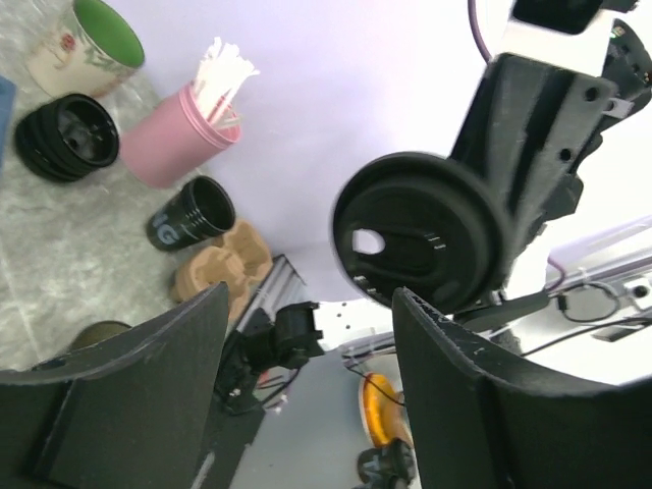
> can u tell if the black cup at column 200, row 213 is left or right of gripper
Pretty sure it's left.
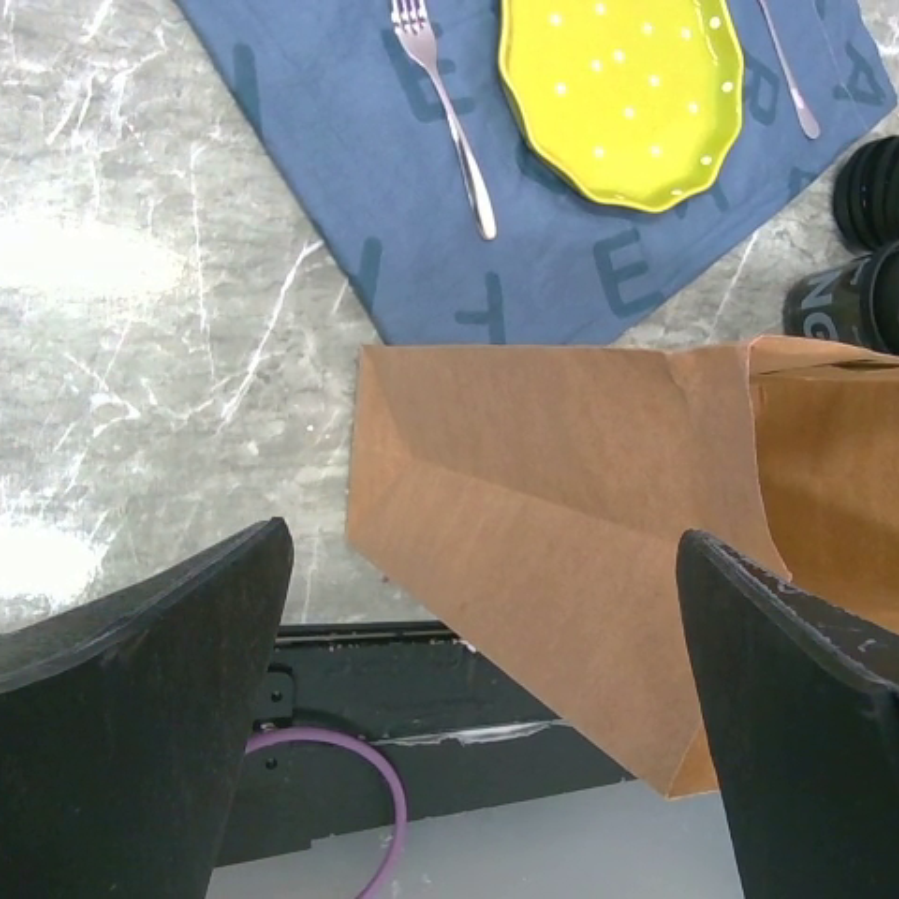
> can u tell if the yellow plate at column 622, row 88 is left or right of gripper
Pretty sure it's right.
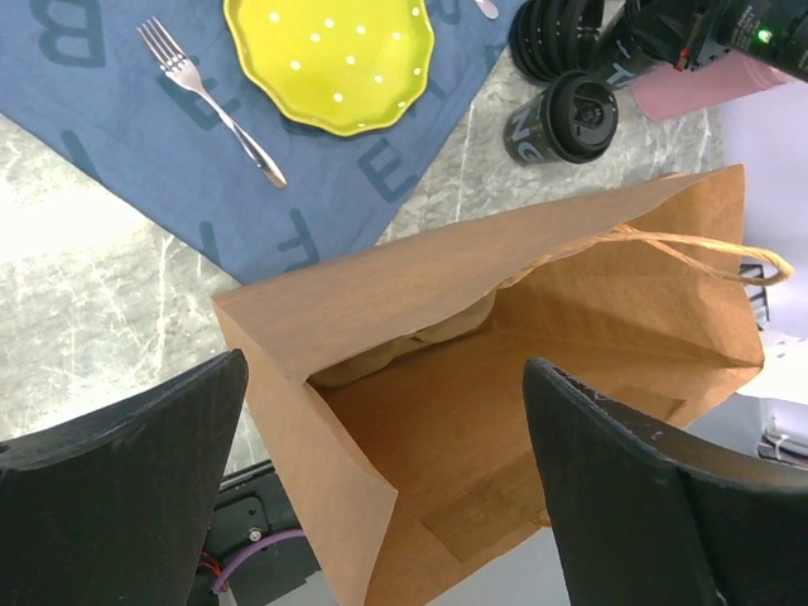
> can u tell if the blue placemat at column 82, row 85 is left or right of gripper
Pretty sure it's left.
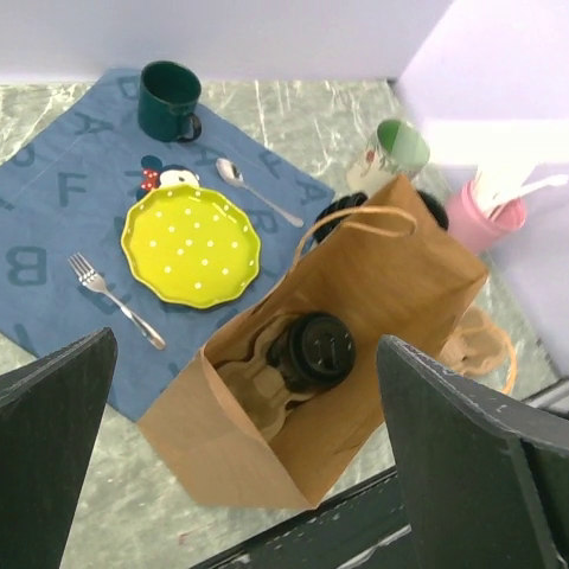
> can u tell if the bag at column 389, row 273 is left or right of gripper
Pretty sure it's right.
